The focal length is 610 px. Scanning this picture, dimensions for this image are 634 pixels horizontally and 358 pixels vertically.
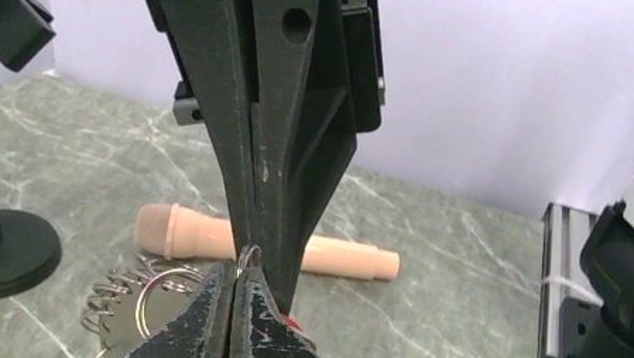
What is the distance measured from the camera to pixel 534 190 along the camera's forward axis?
29.25 inches

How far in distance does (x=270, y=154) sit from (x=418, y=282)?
1.392 feet

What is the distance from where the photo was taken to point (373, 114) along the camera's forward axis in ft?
0.723

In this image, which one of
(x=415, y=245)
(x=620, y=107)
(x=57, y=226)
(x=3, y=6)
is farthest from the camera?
(x=620, y=107)

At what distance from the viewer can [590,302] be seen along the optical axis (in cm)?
58.1

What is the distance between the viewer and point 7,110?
731 millimetres

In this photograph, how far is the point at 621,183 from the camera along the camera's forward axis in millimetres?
708

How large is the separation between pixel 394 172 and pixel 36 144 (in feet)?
1.422

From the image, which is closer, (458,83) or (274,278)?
(274,278)

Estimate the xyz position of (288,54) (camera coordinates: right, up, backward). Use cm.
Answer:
(-0.8, 3.4, -16.6)

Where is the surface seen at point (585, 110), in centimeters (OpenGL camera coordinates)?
(28.7, 7.3, -68.5)

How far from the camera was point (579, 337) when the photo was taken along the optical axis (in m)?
0.516

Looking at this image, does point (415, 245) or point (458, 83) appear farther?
point (458, 83)

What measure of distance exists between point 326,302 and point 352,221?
0.135 meters

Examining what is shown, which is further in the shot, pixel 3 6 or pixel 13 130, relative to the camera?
pixel 13 130

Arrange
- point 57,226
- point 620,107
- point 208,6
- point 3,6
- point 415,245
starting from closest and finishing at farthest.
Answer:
point 208,6, point 3,6, point 57,226, point 415,245, point 620,107

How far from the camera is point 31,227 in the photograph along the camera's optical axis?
51.2 cm

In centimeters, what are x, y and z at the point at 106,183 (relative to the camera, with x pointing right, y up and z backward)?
(-22.2, -0.5, -62.5)

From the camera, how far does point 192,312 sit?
106mm

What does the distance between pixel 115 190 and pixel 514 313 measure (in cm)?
40.3

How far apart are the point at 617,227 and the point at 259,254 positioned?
0.338 meters

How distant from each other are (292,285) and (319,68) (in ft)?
0.227

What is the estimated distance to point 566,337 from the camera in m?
0.517
